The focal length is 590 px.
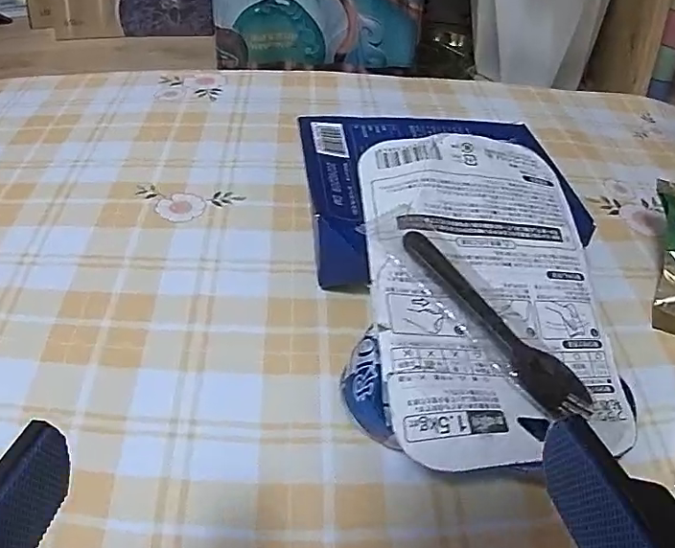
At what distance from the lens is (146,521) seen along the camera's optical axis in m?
0.20

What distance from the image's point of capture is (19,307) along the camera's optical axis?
0.900 ft

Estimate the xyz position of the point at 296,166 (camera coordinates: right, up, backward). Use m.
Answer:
(-0.027, 0.073, -0.393)

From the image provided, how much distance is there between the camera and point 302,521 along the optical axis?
0.679ft

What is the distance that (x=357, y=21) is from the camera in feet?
1.68

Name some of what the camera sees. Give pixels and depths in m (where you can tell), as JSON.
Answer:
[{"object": "printed white lid film", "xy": [484, 278]}, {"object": "blue box", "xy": [331, 201], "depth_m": 0.294}, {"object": "black fork", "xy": [499, 331], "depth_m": 0.228}, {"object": "checked tablecloth", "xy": [77, 287], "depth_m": 0.290}]

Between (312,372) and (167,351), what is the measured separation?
0.222 ft

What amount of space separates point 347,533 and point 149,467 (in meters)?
0.08

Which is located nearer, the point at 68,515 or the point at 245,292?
the point at 68,515

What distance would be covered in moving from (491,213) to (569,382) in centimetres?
8.7

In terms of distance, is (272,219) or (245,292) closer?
(245,292)

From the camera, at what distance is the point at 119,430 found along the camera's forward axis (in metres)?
0.23

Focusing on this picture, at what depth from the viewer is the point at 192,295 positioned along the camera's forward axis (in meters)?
0.29

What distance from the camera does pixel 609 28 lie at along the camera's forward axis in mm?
574

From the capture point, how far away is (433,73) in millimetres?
614

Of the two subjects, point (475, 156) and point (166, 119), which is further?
point (166, 119)

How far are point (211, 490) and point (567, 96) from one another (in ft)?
1.62

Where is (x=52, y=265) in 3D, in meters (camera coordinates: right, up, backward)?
(-0.158, 0.004, -0.300)
